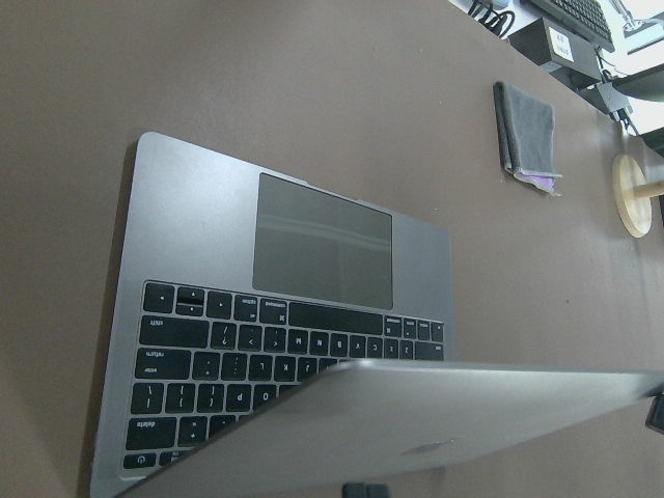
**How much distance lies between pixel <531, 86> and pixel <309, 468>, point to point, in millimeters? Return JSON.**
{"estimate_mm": 562}

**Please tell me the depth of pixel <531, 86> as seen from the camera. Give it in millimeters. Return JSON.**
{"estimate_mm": 613}

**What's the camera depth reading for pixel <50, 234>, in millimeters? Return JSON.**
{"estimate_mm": 249}

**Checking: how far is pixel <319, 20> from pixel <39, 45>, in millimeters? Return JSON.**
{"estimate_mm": 221}

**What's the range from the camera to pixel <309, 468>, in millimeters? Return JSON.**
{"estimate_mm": 226}

